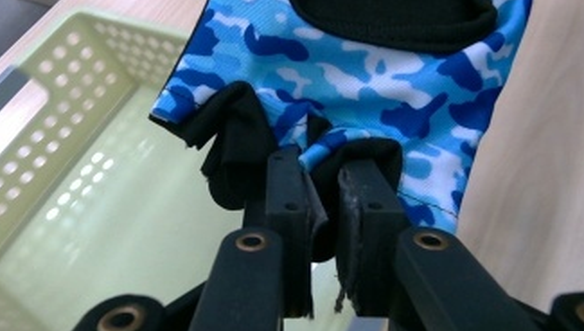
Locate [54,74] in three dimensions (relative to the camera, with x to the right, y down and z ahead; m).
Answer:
(-0.185, -0.071, 0.297)

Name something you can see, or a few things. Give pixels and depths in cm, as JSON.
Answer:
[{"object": "basket", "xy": [13, 169], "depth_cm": 29.4}]

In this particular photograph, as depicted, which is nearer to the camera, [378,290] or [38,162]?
[378,290]

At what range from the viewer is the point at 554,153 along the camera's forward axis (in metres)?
0.24

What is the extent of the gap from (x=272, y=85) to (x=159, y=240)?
211 mm

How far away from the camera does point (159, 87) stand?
1.104ft

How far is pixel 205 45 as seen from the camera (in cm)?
9.5

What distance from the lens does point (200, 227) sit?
271 millimetres

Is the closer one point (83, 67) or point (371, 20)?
point (371, 20)

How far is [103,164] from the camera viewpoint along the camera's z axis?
1.046 feet

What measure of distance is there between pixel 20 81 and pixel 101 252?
140mm

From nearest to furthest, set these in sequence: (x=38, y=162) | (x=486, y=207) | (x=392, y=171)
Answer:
(x=392, y=171) → (x=486, y=207) → (x=38, y=162)

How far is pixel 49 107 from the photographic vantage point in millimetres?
302

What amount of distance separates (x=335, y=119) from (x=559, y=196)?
0.20 meters

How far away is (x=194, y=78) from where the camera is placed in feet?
0.32

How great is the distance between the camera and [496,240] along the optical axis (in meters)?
0.23

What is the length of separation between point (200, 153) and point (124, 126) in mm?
84

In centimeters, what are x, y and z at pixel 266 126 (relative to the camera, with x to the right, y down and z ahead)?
(-0.6, -1.0, 9.7)
